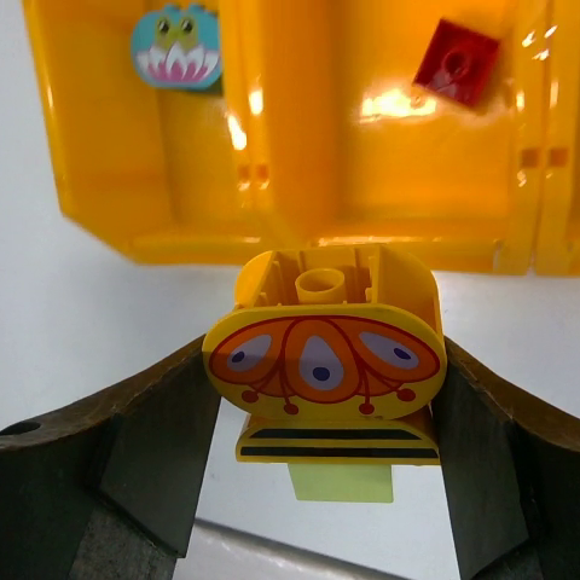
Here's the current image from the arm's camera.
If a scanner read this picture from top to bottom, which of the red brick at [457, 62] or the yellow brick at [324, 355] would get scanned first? the red brick
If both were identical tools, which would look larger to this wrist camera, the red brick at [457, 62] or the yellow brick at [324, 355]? the yellow brick
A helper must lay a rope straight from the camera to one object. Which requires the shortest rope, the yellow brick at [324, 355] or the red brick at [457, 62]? the yellow brick
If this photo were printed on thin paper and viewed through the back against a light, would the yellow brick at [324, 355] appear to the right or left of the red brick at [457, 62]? right
